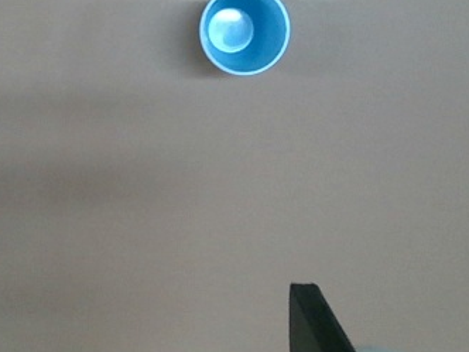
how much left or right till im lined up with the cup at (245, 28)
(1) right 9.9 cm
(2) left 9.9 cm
(1)
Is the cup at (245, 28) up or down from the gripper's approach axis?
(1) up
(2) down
(1)
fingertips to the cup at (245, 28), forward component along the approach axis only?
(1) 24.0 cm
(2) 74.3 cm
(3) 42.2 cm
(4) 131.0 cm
(3)
